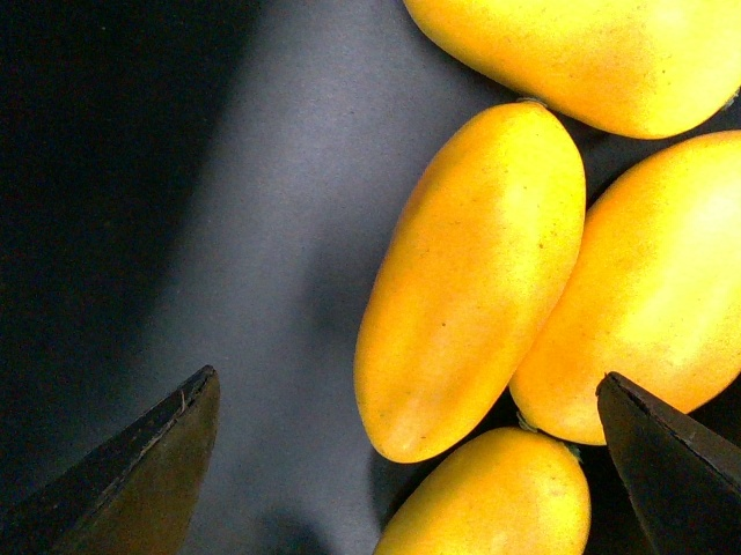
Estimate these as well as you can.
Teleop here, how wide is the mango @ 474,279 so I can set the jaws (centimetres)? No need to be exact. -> It measures about 5 cm.
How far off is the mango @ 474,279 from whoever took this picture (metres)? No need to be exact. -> I'd estimate 0.12 m.
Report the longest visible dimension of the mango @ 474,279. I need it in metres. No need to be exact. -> 0.11 m or so.
